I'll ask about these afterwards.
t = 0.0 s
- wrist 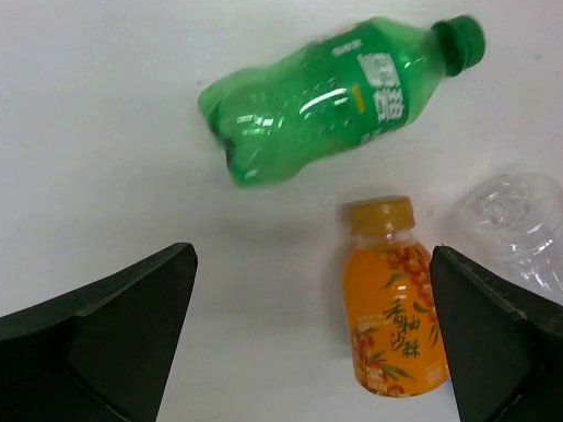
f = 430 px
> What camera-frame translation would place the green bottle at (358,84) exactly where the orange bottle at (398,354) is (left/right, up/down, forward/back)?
Right 2.7 centimetres, down 14.4 centimetres, forward 4.2 centimetres.
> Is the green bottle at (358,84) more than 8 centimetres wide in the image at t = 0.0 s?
No.
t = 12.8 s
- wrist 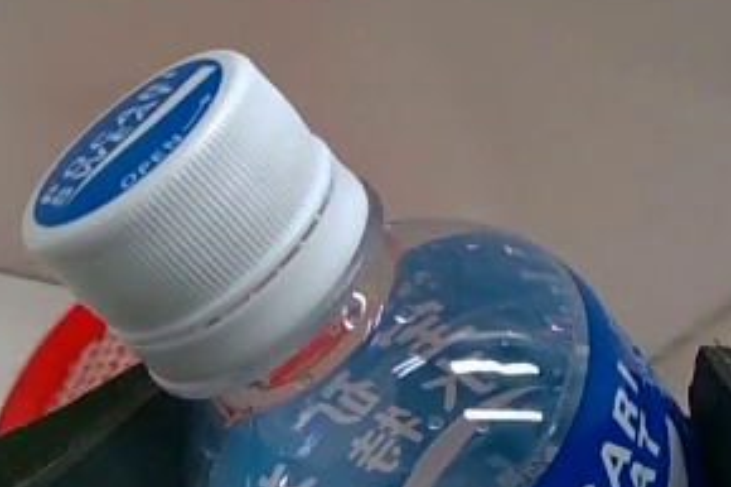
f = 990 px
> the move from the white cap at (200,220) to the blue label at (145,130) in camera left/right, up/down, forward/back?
Left 0.8 centimetres, up 1.0 centimetres, forward 0.7 centimetres.
